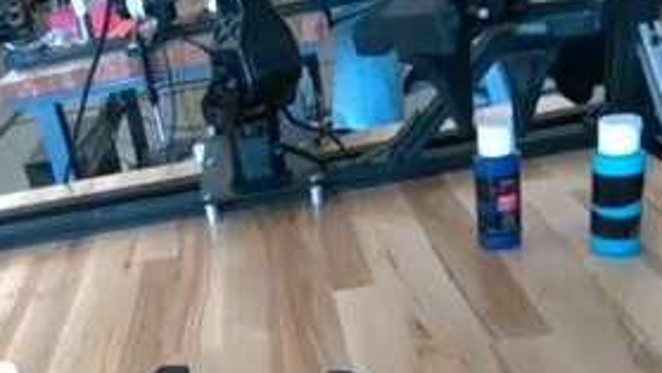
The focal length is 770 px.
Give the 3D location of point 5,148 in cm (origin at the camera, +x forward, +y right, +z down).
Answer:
(383.5, -169.1, -21.0)

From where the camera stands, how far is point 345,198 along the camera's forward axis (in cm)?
78.4

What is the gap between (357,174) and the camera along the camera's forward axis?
0.799 metres

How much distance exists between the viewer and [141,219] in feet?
2.600

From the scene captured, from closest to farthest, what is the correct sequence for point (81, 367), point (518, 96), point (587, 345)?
point (587, 345) < point (81, 367) < point (518, 96)

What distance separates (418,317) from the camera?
561 mm

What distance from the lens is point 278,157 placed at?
80.4 cm

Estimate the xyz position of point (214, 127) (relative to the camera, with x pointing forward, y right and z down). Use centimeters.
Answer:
(78.2, -12.0, -5.9)

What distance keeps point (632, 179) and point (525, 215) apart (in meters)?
0.121

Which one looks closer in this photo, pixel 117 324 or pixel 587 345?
pixel 587 345

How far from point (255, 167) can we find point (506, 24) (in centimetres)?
31.1

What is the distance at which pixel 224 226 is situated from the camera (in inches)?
29.72

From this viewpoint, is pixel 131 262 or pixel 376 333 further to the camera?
pixel 131 262

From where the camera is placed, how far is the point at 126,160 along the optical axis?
8.343ft

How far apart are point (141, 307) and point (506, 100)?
1.079 ft

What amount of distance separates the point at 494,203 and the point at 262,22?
0.893ft

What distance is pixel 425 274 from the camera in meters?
0.617

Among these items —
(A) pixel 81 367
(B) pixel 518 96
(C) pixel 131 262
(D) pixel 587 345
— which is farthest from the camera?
(C) pixel 131 262

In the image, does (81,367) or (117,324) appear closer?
(81,367)

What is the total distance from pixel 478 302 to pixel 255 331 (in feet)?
0.529

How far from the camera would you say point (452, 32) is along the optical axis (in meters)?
0.521

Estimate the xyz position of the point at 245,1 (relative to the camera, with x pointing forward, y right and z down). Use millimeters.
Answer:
(721, -81, -166)

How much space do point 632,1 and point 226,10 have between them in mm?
365
